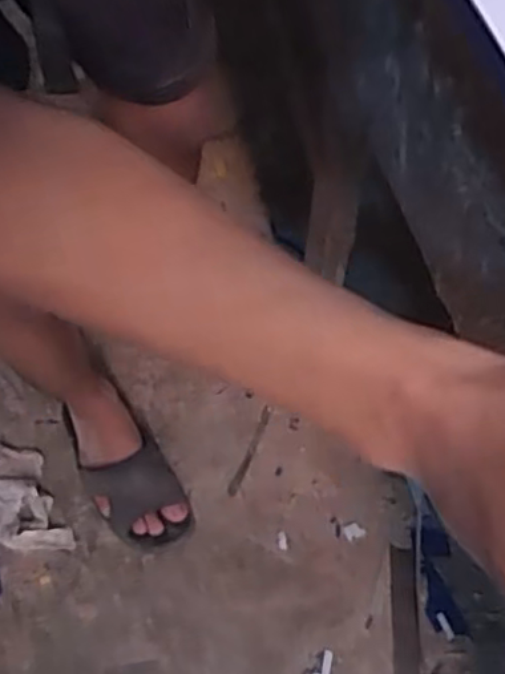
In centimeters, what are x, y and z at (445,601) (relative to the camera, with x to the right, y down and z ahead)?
(25.7, 35.2, 105.9)

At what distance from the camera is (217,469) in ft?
3.787

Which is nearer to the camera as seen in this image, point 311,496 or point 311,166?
point 311,166

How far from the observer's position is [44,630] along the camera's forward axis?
1.039m

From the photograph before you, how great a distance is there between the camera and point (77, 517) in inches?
44.32

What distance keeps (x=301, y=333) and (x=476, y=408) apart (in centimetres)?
6.6

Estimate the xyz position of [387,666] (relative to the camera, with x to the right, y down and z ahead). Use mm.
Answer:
(175, 428, 1029)

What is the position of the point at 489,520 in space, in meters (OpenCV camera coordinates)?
(0.074, 0.057, 0.250)

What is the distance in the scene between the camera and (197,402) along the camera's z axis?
121.2 cm

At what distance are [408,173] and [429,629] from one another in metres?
0.642

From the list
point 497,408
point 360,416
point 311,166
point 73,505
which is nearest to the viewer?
point 497,408

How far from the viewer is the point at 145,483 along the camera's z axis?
3.722ft

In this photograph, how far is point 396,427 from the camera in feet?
0.922

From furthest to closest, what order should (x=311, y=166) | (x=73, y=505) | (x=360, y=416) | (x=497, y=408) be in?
(x=73, y=505) → (x=311, y=166) → (x=360, y=416) → (x=497, y=408)

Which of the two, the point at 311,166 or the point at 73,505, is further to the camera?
the point at 73,505

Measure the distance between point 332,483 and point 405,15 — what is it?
0.691 m

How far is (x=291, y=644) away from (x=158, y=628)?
0.576 ft

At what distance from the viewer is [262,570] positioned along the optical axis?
109.0cm

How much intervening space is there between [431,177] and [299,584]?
2.105ft

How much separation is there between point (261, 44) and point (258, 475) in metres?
0.558

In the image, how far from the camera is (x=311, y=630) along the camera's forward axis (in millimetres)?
1051

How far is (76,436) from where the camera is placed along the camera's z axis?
116.4 cm
